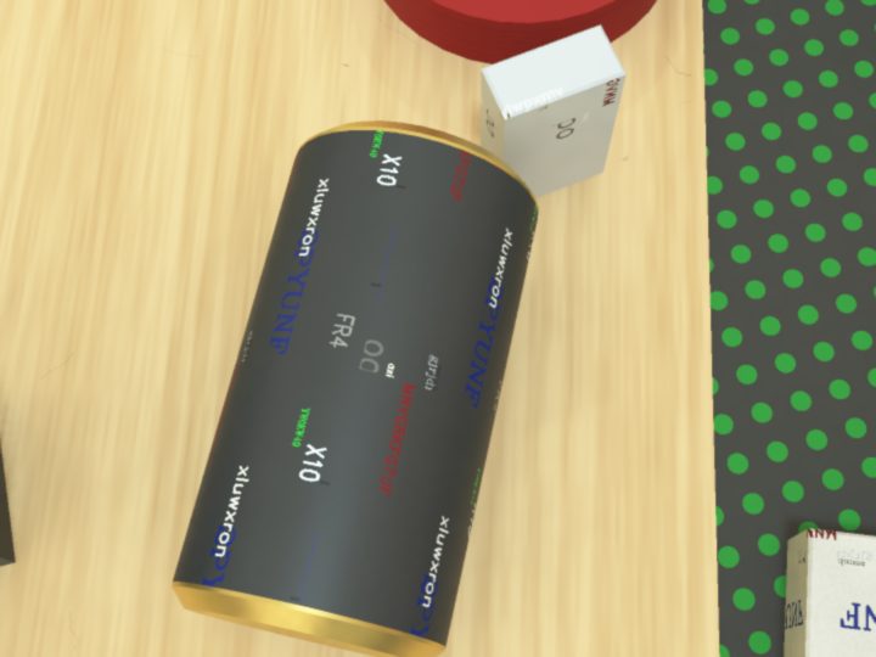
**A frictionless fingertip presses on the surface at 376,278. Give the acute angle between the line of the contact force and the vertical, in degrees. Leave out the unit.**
0

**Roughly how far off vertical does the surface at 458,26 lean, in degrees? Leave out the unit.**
0

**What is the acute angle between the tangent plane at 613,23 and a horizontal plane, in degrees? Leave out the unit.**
90

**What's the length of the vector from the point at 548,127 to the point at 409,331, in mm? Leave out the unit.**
74

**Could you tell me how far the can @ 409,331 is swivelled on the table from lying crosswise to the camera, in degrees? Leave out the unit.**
77

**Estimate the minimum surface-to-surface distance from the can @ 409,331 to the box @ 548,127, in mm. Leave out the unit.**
9

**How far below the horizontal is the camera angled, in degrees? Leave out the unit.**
72

